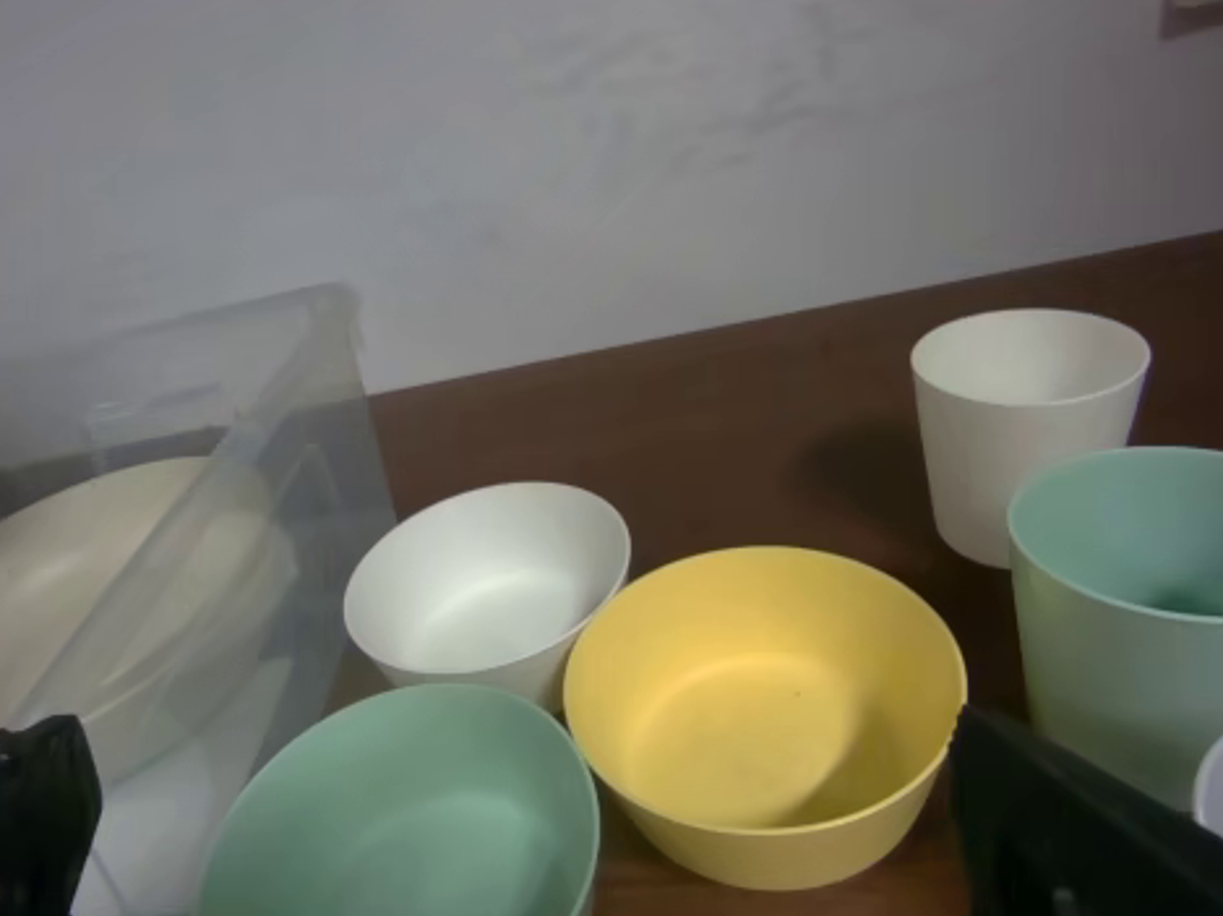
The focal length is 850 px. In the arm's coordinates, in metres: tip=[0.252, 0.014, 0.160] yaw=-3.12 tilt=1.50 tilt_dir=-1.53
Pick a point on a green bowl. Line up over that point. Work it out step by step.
Green bowl: at (413, 820)
Going straight down, the gripper lands: below the picture
Gap right in the picture: about -0.075 m
Gap up in the picture: about 0.130 m
Picture right, in the arm's axes = (cos(yaw), sin(yaw)) = (cos(-3.12), sin(-3.12)) = (-1.000, -0.022)
Picture up, in the arm's axes = (-sin(yaw), cos(yaw)) = (0.022, -1.000)
Move = gap right * picture right + gap up * picture up = -0.075 * (-1.000, -0.022) + 0.130 * (0.022, -1.000) = (0.078, -0.128) m
Goal = tip + move = (0.252, 0.014) + (0.078, -0.128) = (0.330, -0.114) m
Distance to move = sqrt(0.078^2 + (-0.128)^2) = 0.150 m
Lined up already (within 0.02 m)? 0.150 >= 0.02, so no
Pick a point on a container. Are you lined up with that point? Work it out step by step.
Container: at (1177, 570)
Going straight down, the gripper lands: below the picture
Gap right in the picture: about 0.181 m
Gap up in the picture: about 0.145 m
Picture right, in the arm's axes = (cos(yaw), sin(yaw)) = (cos(-3.12), sin(-3.12)) = (-1.000, -0.022)
Picture up, in the arm's axes = (-sin(yaw), cos(yaw)) = (0.022, -1.000)
Move = gap right * picture right + gap up * picture up = 0.181 * (-1.000, -0.022) + 0.145 * (0.022, -1.000) = (-0.178, -0.149) m
Goal = tip + move = (0.252, 0.014) + (-0.178, -0.149) = (0.074, -0.135) m
Distance to move = sqrt((-0.178)^2 + (-0.149)^2) = 0.232 m
Lined up (within 0.02 m)? 0.232 >= 0.02, so no
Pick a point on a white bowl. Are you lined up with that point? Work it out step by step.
White bowl: at (475, 588)
Going straight down, the gripper lands: below the picture
Gap right in the picture: about -0.057 m
Gap up in the picture: about 0.253 m
Picture right, in the arm's axes = (cos(yaw), sin(yaw)) = (cos(-3.12), sin(-3.12)) = (-1.000, -0.022)
Picture up, in the arm's axes = (-sin(yaw), cos(yaw)) = (0.022, -1.000)
Move = gap right * picture right + gap up * picture up = -0.057 * (-1.000, -0.022) + 0.253 * (0.022, -1.000) = (0.063, -0.252) m
Goal = tip + move = (0.252, 0.014) + (0.063, -0.252) = (0.315, -0.238) m
Distance to move = sqrt(0.063^2 + (-0.252)^2) = 0.260 m
Lined up (within 0.02 m)? 0.260 >= 0.02, so no
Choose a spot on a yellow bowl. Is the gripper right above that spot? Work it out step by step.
Yellow bowl: at (765, 674)
Going straight down, the gripper lands: below the picture
Gap right in the picture: about 0.058 m
Gap up in the picture: about 0.171 m
Picture right, in the arm's axes = (cos(yaw), sin(yaw)) = (cos(-3.12), sin(-3.12)) = (-1.000, -0.022)
Picture up, in the arm's axes = (-sin(yaw), cos(yaw)) = (0.022, -1.000)
Move = gap right * picture right + gap up * picture up = 0.058 * (-1.000, -0.022) + 0.171 * (0.022, -1.000) = (-0.054, -0.172) m
Goal = tip + move = (0.252, 0.014) + (-0.054, -0.172) = (0.198, -0.158) m
Distance to move = sqrt((-0.054)^2 + (-0.172)^2) = 0.180 m
Lined up (within 0.02 m)? 0.180 >= 0.02, so no
